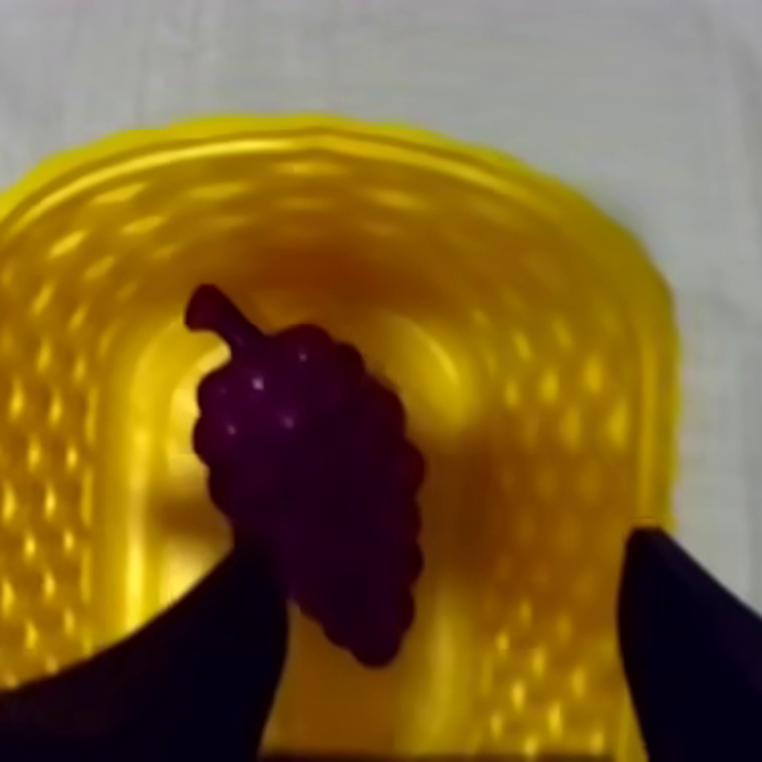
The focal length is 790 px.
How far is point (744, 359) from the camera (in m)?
0.29
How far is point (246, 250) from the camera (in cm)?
22.3
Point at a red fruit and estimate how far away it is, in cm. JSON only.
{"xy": [309, 452], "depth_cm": 21.4}
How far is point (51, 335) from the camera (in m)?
0.20
